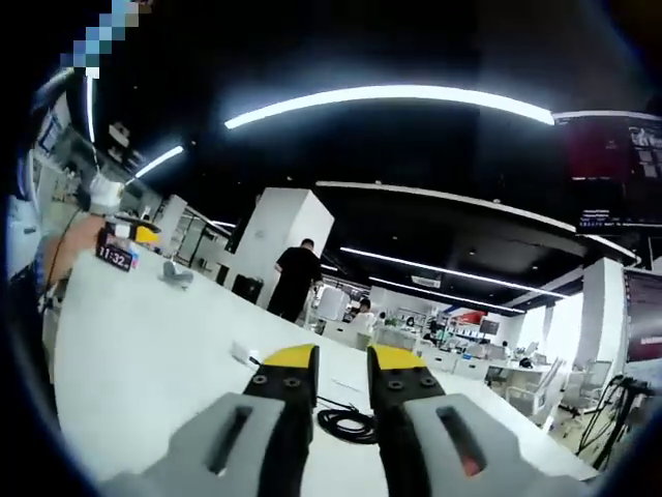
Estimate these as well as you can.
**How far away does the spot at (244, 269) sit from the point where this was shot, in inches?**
132.5 inches, roughly.

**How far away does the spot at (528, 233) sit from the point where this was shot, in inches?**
101.2 inches, roughly.

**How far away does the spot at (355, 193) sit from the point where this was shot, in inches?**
136.8 inches, roughly.

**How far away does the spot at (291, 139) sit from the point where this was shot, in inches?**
108.0 inches, roughly.

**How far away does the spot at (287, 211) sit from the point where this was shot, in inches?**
139.7 inches, roughly.

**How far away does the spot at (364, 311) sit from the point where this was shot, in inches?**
156.2 inches, roughly.

